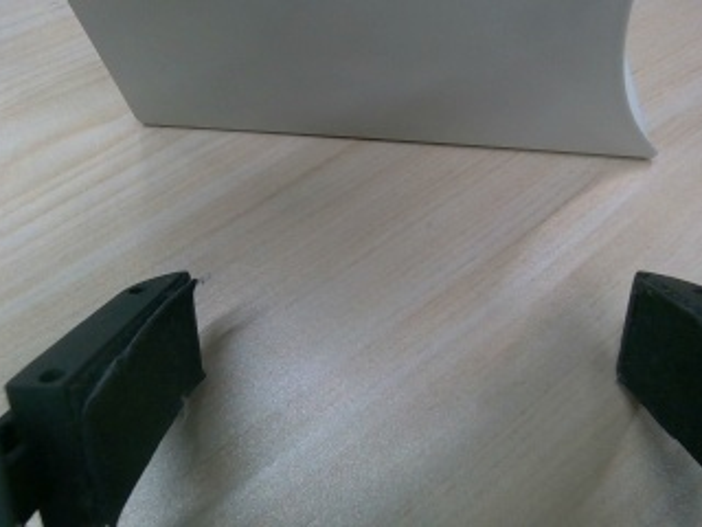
Q: How far is the spot at pixel (176,308) from where the picture was taken? A rough figure will do.
A: The camera is 80 mm from the spot at pixel (176,308).
Q: How far is the spot at pixel (534,262) from where the picture was taken? A rough figure will do.
A: The camera is 115 mm from the spot at pixel (534,262).
Q: How far is the spot at pixel (459,266) from where the picture was taken? A rough figure will do.
A: The camera is 115 mm from the spot at pixel (459,266).
